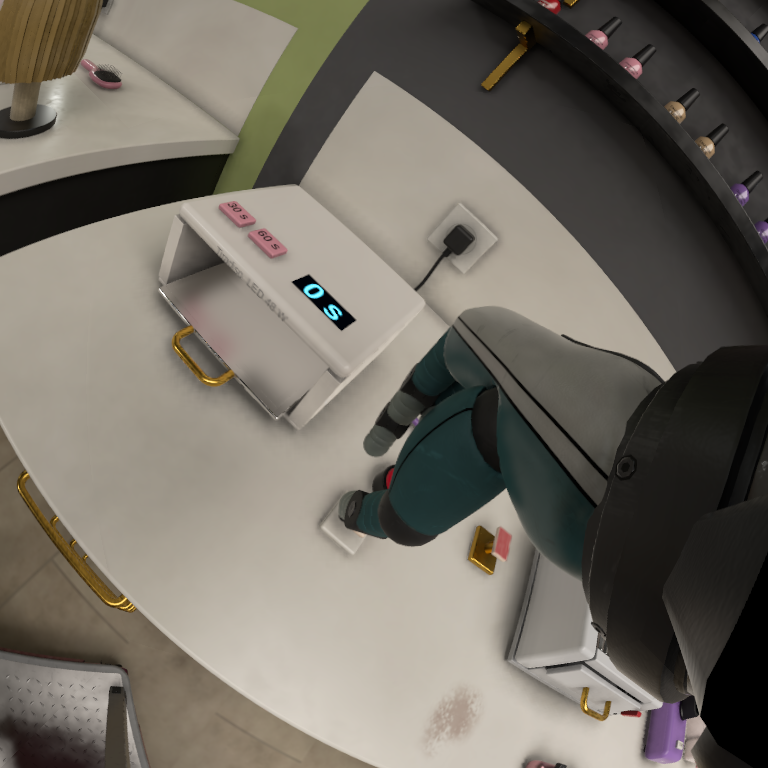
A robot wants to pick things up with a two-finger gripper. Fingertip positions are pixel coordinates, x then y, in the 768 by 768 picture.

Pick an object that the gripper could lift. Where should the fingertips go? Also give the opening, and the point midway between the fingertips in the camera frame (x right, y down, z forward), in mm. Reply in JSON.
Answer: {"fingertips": [[484, 582], [488, 515]], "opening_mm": 88, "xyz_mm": [118, 188, 396]}

